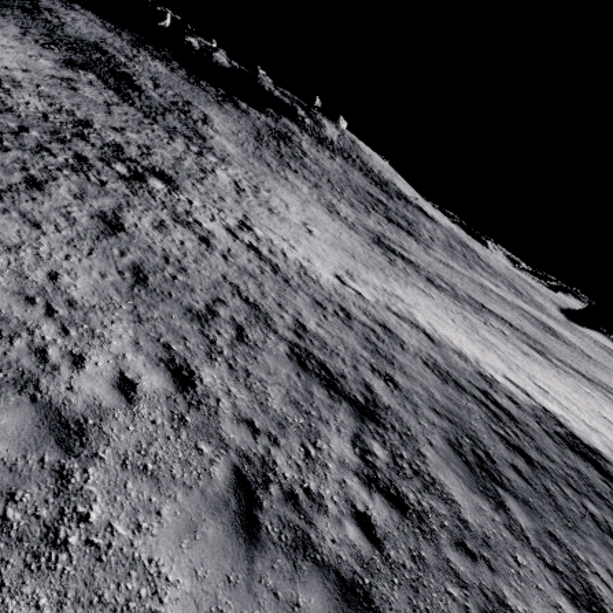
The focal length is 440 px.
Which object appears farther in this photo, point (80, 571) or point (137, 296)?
point (137, 296)

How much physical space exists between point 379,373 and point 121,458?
7.24 m

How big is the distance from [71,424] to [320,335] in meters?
6.97

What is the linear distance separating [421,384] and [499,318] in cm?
2350

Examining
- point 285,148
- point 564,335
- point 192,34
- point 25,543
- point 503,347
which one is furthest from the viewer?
point 192,34

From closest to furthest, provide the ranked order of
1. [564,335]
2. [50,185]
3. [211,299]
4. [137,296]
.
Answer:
[137,296] < [211,299] < [50,185] < [564,335]

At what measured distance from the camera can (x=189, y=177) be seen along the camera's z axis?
21.7 meters

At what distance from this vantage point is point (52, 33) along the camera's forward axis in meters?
37.0

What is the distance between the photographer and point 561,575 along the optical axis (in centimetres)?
837

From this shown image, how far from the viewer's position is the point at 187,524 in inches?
219

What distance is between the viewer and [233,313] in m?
10.6

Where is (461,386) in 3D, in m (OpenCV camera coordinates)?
(5.00, 2.48, 14.12)

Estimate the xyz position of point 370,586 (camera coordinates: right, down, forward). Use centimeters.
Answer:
(87, 357, 611)

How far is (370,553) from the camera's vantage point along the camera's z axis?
657 centimetres

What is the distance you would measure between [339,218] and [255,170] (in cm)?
775

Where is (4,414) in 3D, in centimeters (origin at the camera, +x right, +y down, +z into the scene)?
(-348, 121, 555)

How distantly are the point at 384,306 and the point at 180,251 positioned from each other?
364 inches

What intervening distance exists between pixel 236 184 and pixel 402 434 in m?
20.4

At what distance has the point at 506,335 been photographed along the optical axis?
91.3ft

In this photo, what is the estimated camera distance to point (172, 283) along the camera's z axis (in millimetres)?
10416

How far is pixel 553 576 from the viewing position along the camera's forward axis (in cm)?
821

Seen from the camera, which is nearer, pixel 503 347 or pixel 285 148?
pixel 503 347

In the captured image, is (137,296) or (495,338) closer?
(137,296)
